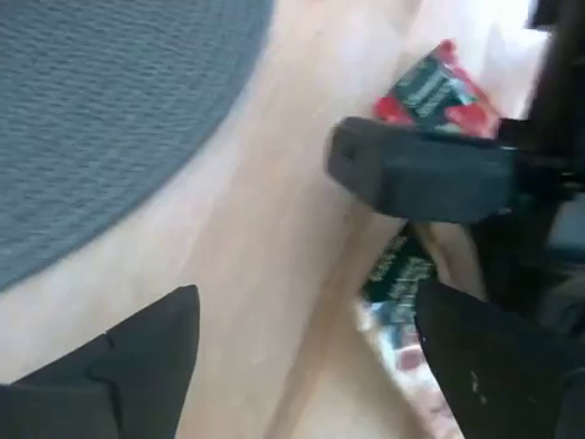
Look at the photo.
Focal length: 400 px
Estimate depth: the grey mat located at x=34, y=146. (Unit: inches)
4.6
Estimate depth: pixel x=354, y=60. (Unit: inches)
7.1
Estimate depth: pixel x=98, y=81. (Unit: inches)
5.1
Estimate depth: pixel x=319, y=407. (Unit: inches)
5.2
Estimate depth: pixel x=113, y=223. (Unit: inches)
4.7
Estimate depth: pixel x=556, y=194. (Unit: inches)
4.9
